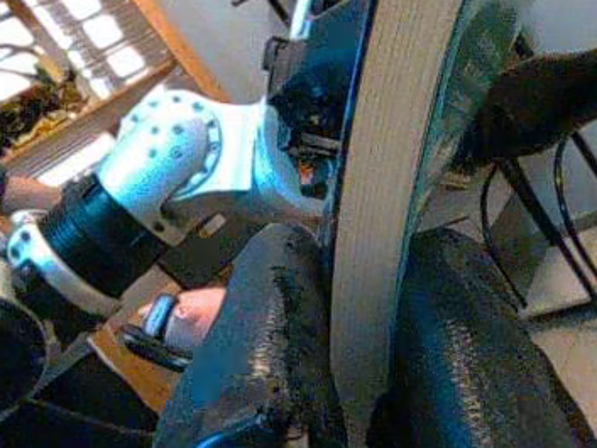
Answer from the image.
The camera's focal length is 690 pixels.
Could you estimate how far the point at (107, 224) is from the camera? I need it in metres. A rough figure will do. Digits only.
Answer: 0.32
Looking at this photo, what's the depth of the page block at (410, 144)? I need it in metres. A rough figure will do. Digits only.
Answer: 0.06
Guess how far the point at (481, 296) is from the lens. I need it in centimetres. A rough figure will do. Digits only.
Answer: 7
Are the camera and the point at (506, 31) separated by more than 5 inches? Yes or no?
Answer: No.
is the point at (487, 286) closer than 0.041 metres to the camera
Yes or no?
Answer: No.
